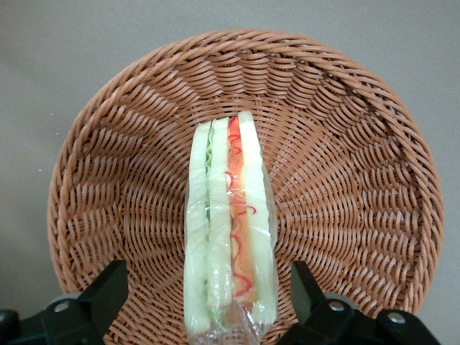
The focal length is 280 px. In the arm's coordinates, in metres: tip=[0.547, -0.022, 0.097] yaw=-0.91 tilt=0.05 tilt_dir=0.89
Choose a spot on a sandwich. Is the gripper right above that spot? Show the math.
Sandwich: at (230, 230)
Where the gripper would land: (211, 265)
Error right in the image: about 0.012 m
Error up in the image: about 0.025 m
Image right, in the arm's axes = (cos(yaw), sin(yaw)) = (cos(-0.91), sin(-0.91)) = (0.614, -0.790)
Image up, in the arm's axes = (-sin(yaw), cos(yaw)) = (0.790, 0.614)
Move = error right * image right + error up * image up = 0.012 * (0.614, -0.790) + 0.025 * (0.790, 0.614) = (0.027, 0.006) m
New position = tip + move = (0.547, -0.022) + (0.027, 0.006) = (0.574, -0.016) m
Distance to move = sqrt(0.027^2 + 0.006^2) = 0.028 m
Lined up (within 0.02 m)? 0.028 >= 0.02, so no
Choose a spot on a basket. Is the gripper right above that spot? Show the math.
Basket: at (345, 144)
Where the gripper would land: (211, 265)
Error right in the image: about 0.110 m
Error up in the image: about 0.069 m
Image right, in the arm's axes = (cos(yaw), sin(yaw)) = (cos(-0.91), sin(-0.91)) = (0.614, -0.790)
Image up, in the arm's axes = (-sin(yaw), cos(yaw)) = (0.790, 0.614)
Move = error right * image right + error up * image up = 0.110 * (0.614, -0.790) + 0.069 * (0.790, 0.614) = (0.122, -0.045) m
New position = tip + move = (0.547, -0.022) + (0.122, -0.045) = (0.669, -0.067) m
Distance to move = sqrt(0.122^2 + (-0.045)^2) = 0.130 m
Lined up (within 0.02 m)? 0.130 >= 0.02, so no
